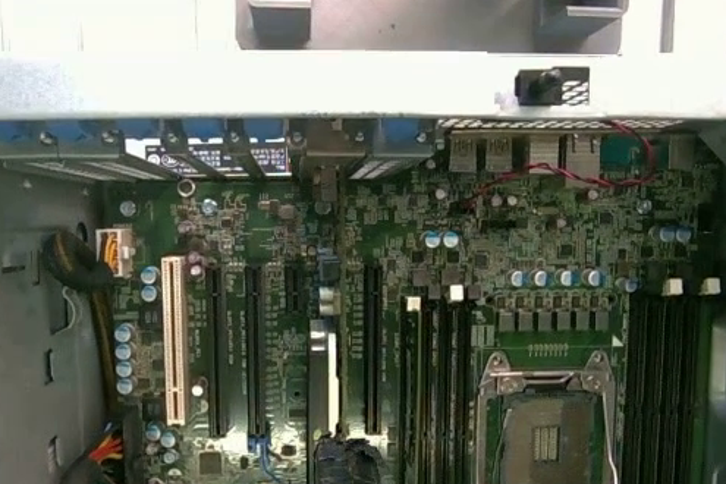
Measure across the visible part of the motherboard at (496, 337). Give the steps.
Real span ≈ 31.1 cm
Opposite edges: (116, 329), (701, 342)
Apparent span = √((701 − 116)² + (342 − 329)²) = 585 px
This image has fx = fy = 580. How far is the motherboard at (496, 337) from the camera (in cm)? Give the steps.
Distance from the camera = focal length × real span ÷ apparent span = 580 × 31.1 ÷ 585 = 30.8 cm
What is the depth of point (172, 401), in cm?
29.2
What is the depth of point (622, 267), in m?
0.307
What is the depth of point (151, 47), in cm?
30.7
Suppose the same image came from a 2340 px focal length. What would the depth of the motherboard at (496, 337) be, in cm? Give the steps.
Distance from the camera = focal length × real span ÷ apparent span = 2340 × 31.1 ÷ 585 = 124.4 cm
